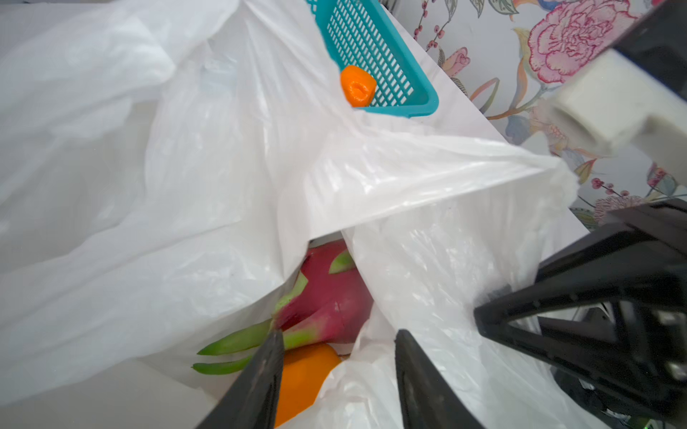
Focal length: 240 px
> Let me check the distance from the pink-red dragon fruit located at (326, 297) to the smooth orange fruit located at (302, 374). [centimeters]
5.0 cm
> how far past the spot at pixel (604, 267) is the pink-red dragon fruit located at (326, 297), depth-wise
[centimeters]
8.0 cm
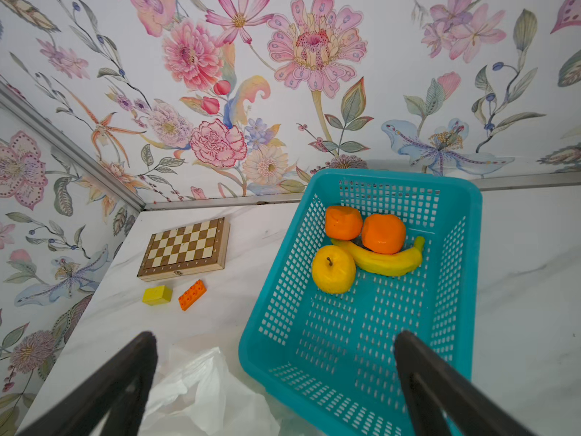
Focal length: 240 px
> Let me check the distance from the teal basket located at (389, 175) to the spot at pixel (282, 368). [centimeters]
33.9 cm
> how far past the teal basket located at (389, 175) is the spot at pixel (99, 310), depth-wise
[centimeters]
19.5 cm
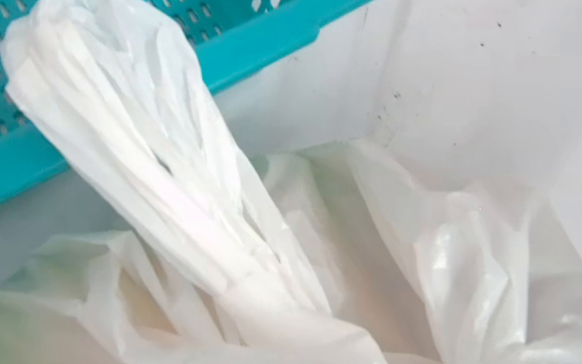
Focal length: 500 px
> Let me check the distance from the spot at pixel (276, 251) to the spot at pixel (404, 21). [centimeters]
24.4 cm
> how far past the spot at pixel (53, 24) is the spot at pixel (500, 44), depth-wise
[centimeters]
23.1 cm
